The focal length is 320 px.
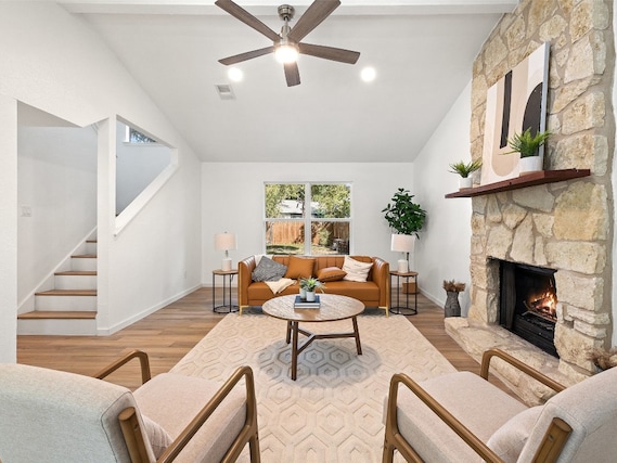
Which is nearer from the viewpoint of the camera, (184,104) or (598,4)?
(598,4)

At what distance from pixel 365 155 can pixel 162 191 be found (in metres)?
3.61

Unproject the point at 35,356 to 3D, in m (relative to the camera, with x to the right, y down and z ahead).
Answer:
(-2.60, 1.18, 3.01)

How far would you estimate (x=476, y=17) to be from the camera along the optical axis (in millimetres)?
3266

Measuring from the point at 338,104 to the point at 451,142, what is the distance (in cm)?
172

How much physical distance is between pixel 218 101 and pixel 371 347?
3.86 metres

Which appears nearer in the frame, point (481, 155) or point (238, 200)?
point (481, 155)

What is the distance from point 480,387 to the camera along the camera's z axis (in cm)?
158

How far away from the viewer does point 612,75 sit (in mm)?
2058

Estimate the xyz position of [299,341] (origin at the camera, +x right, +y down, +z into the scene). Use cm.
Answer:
(-9, 117, 340)

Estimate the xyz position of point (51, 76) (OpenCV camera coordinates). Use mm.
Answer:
(-2318, -1400, 2858)

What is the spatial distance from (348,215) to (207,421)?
5382 millimetres

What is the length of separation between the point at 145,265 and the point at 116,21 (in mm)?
2851

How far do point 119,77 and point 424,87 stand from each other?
12.6 ft

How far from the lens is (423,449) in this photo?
1.31m

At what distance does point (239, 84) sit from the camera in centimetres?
421

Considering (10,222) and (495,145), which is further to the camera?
(495,145)

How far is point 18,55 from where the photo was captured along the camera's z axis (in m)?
2.54

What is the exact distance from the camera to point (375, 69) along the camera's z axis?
3.97m

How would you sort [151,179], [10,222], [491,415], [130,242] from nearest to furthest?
[491,415]
[10,222]
[130,242]
[151,179]

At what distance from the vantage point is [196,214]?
6.11 meters

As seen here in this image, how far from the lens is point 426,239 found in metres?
5.50

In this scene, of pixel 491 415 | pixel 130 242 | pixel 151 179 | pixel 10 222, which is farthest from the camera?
pixel 151 179
